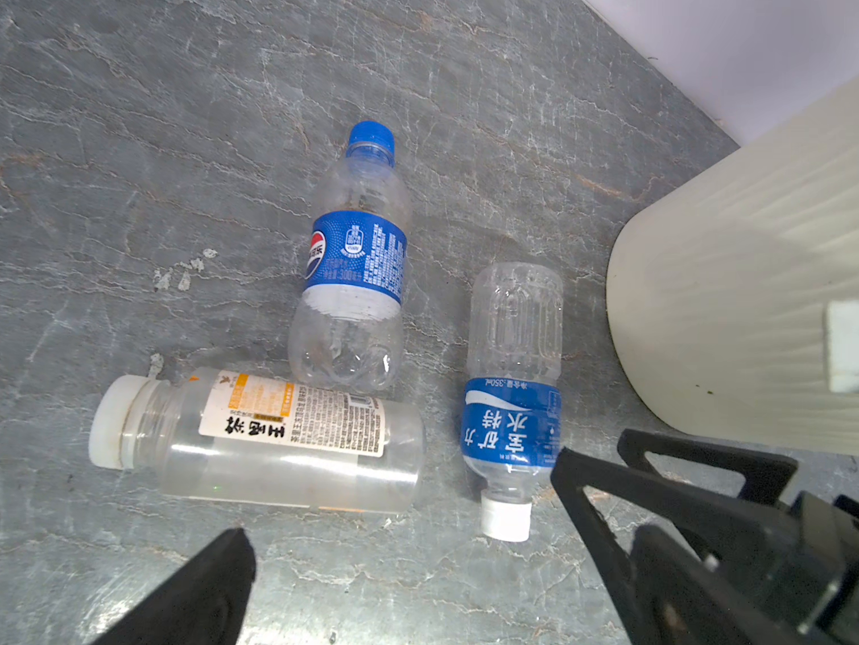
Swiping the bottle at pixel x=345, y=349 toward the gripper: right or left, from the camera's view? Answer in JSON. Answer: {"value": "right"}
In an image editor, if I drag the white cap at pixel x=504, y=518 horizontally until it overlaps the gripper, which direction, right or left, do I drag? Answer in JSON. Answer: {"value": "left"}
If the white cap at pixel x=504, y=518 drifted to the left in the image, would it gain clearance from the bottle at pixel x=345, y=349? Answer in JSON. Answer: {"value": "no"}
